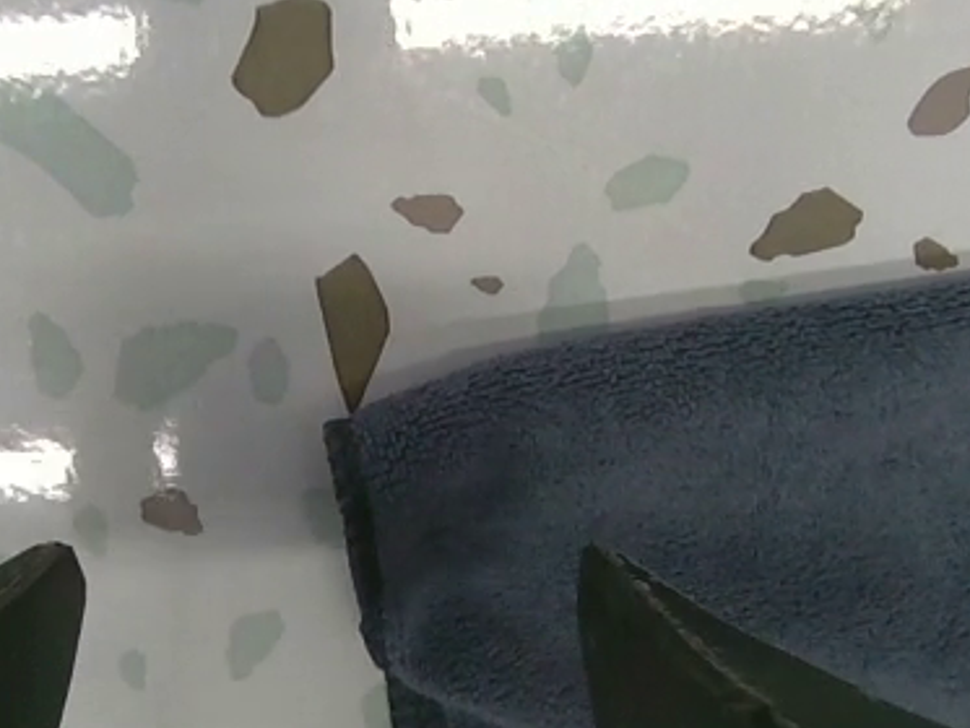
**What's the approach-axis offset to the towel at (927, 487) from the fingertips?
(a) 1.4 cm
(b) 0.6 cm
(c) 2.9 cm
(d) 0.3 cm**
c

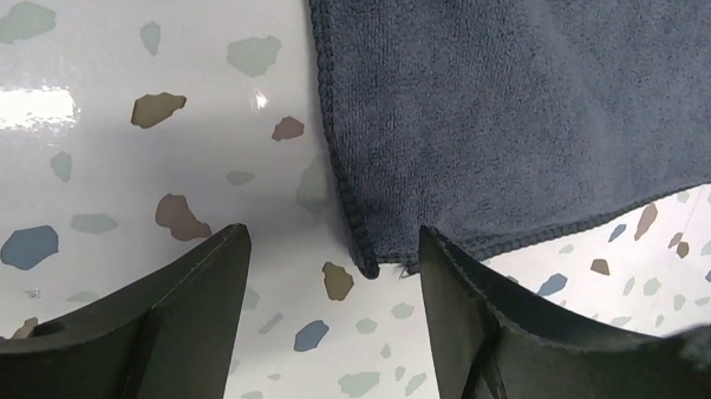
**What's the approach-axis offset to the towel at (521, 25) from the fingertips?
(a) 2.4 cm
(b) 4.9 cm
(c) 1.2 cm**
b

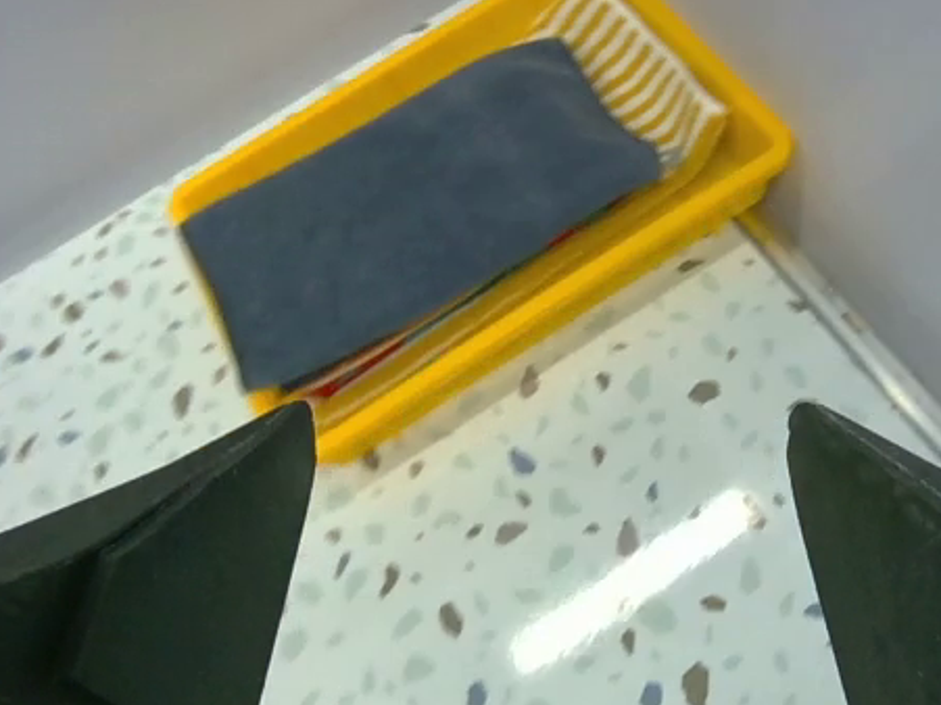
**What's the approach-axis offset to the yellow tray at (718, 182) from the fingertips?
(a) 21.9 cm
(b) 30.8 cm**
b

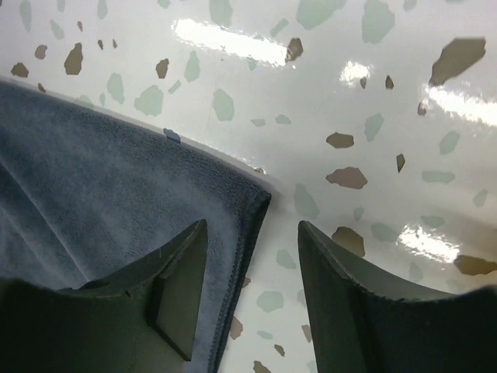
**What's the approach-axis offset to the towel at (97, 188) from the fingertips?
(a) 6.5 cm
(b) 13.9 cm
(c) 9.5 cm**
a

